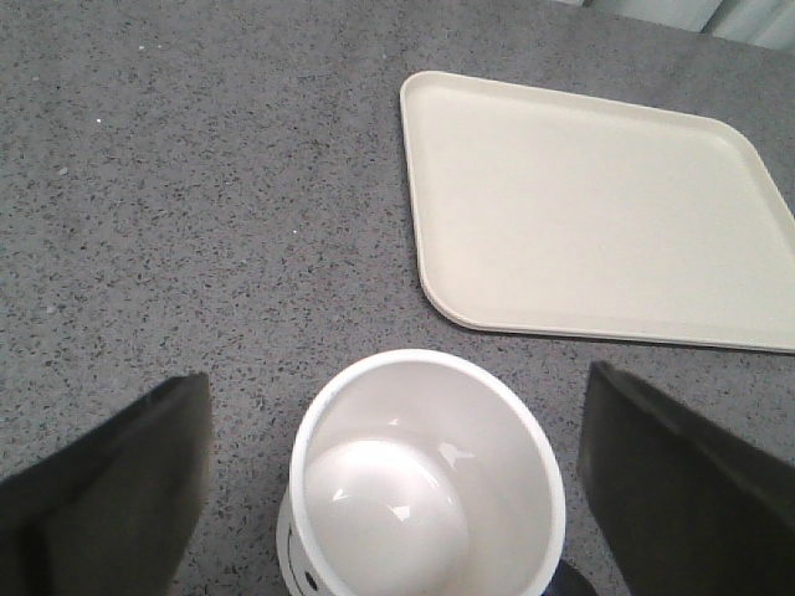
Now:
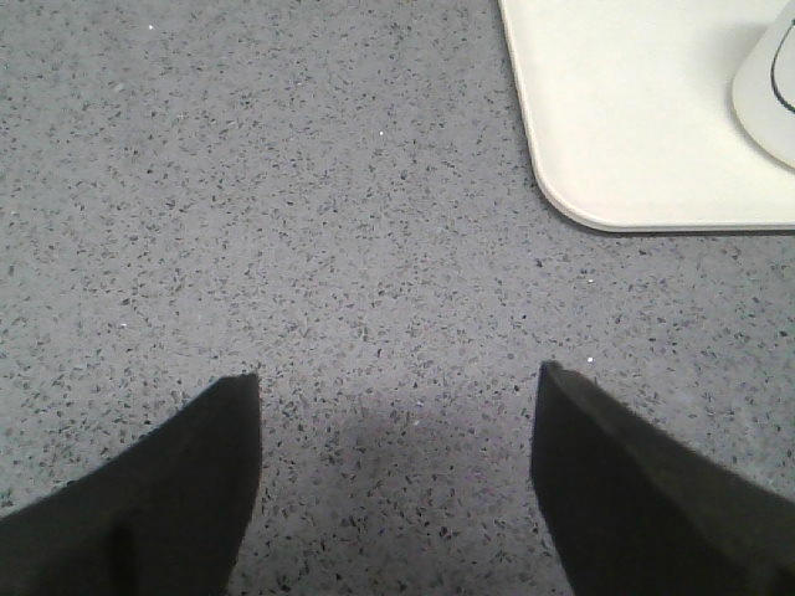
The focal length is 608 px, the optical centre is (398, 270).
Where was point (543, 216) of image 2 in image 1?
[423, 313]
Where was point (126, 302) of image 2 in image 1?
[48, 363]
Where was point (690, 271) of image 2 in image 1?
[536, 367]
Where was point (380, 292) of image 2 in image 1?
[280, 368]
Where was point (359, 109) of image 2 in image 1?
[278, 210]
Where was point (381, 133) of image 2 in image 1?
[295, 231]
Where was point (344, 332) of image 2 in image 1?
[244, 402]
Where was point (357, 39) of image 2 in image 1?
[282, 150]
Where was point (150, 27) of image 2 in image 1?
[98, 121]
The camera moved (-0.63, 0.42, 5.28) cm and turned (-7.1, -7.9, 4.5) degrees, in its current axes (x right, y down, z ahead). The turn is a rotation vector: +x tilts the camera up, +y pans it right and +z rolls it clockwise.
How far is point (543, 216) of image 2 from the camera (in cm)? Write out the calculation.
Same point in image 1: (423, 313)
Lens distortion: small
With the camera's turn undone = (423, 313) rotated by (7.1, 7.9, -4.5) degrees = (508, 232)
Disparity in x = 508 - 543 = -35 px
Pixels from centre = 508 - 398 = 110 px
Depth = (focal length * move right - pixels from centre * move ahead) / disparity = (608 * (-0.63) - 110 * 5.28) / (-35) = (-383.04 - 580.8) / (-35) = -963.84 / (-35) = 27.5 cm
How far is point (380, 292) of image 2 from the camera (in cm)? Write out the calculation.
Same point in image 1: (280, 368)
Lens distortion: small
With the camera's turn undone = (280, 368) rotated by (7.1, 7.9, -4.5) degrees = (371, 296)
Disparity in x = 371 - 380 = -9 px, too small to triangulate
Estimated depth ~ 25.7 cm
